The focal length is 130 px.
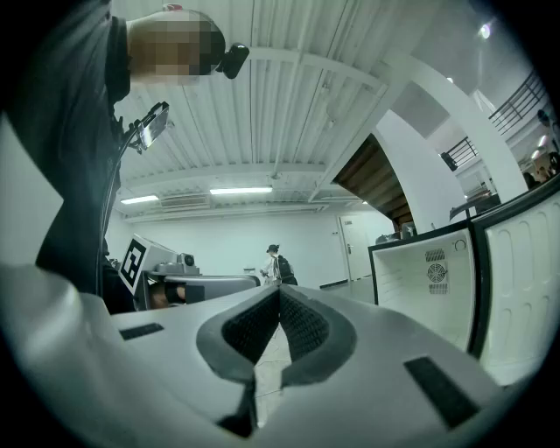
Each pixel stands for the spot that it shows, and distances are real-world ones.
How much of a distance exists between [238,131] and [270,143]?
546 mm

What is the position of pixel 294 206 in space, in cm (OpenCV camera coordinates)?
(41.1, -48.7, 361.6)

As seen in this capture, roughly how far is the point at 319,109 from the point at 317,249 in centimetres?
333.4

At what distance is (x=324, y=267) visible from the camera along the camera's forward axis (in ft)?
11.898

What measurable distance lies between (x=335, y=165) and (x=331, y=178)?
424 millimetres

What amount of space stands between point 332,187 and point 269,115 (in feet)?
7.006

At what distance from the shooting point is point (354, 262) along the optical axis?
375.7cm

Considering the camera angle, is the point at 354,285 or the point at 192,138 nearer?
the point at 192,138

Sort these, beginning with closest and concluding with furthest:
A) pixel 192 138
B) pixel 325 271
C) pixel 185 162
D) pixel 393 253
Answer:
pixel 393 253
pixel 192 138
pixel 185 162
pixel 325 271

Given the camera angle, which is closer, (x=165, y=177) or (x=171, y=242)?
(x=165, y=177)

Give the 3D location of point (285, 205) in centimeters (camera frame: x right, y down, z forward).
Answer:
(17.0, -51.5, 364.6)

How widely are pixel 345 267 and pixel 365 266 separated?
30.67 inches

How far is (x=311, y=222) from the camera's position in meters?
4.003

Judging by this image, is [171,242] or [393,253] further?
[171,242]

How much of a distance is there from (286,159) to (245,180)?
102.5cm

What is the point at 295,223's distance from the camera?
12.876ft

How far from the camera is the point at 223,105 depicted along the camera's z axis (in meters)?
1.240

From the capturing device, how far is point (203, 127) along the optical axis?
1.455m

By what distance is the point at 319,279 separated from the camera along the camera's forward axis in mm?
3500

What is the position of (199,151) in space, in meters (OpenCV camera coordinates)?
(-1.333, -1.193, 1.841)

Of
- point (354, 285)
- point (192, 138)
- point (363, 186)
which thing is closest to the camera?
point (192, 138)

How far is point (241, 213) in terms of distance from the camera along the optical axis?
139.26 inches

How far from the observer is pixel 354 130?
4.864 ft
